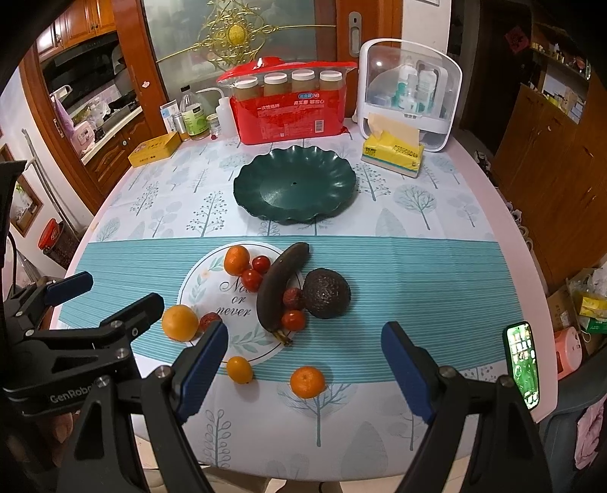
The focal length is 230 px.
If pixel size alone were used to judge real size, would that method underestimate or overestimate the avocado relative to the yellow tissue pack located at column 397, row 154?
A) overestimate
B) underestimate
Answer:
A)
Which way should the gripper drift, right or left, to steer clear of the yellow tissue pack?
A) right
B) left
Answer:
B)
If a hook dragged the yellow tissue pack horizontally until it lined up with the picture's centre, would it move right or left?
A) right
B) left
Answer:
B)
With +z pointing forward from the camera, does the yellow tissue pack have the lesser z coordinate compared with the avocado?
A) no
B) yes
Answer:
A)
